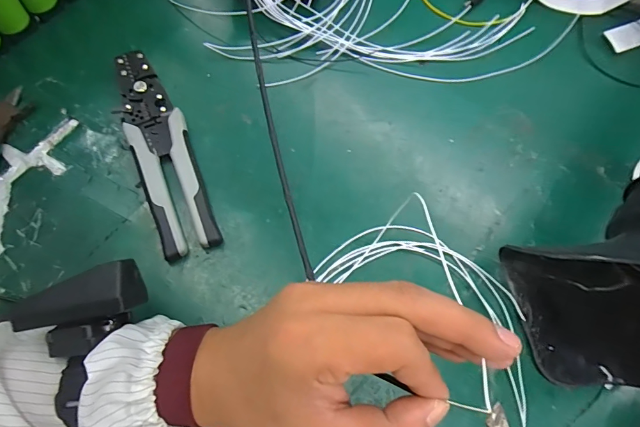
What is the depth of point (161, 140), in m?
0.327
